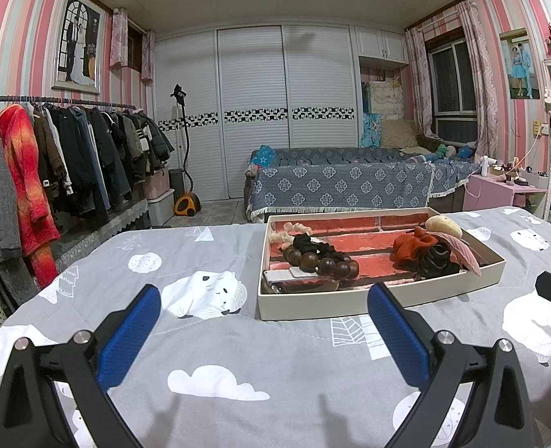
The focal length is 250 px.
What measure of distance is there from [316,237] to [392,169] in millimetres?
1334

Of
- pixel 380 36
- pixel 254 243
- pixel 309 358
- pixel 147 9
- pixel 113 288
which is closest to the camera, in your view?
pixel 309 358

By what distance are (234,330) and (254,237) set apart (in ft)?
0.76

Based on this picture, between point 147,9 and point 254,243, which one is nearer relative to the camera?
point 254,243

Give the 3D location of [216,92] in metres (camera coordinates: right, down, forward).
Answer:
(-0.801, -1.817, 3.055)

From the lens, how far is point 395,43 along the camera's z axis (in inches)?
109.55

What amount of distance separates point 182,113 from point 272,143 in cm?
128.7

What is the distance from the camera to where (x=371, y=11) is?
7.539 feet

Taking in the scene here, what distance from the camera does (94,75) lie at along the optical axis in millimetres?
1663

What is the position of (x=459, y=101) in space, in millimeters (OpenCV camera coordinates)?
(2413, -1520, 2299)

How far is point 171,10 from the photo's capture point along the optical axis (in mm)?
2080

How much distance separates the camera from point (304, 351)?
0.21 meters

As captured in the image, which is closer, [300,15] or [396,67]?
[300,15]

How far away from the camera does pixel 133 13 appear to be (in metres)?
1.85

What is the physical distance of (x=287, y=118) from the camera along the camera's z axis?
324.3 centimetres

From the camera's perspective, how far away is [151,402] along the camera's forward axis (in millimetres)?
143

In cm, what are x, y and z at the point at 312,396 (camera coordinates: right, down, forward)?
(3.0, 13.3, 15.8)

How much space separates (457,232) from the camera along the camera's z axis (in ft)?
0.90

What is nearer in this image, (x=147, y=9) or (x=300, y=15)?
(x=147, y=9)

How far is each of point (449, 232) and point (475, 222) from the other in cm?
25.0

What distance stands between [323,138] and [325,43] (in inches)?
56.53

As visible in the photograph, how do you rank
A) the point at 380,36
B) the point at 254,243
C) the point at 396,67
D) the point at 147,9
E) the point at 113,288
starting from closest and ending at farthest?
the point at 113,288 < the point at 254,243 < the point at 147,9 < the point at 380,36 < the point at 396,67

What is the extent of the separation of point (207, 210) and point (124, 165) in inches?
59.58
